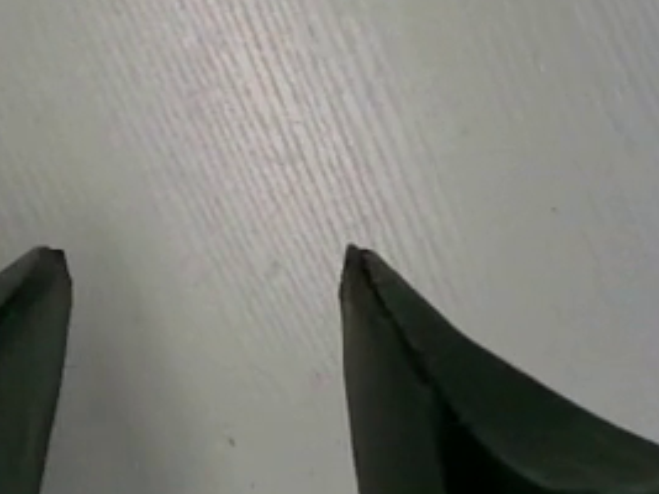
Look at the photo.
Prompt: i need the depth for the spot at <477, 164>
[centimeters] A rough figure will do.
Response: 30

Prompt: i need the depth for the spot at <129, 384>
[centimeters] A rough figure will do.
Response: 28

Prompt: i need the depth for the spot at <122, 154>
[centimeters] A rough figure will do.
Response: 27

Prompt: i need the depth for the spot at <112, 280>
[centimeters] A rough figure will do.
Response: 27

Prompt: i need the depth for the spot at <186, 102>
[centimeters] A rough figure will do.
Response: 28

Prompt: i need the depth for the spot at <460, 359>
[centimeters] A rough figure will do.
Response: 10

